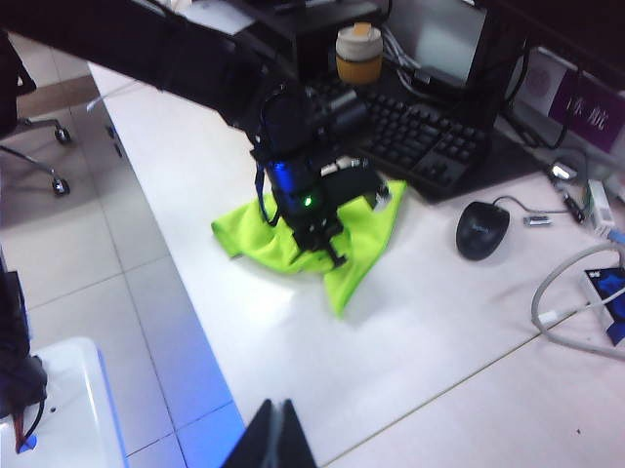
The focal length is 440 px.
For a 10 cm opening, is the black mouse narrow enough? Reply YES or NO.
YES.
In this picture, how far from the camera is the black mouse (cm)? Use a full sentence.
From the look of it, the black mouse is 59.1 cm from the camera.
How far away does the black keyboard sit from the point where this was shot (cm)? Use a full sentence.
The black keyboard is at a depth of 70.8 cm.
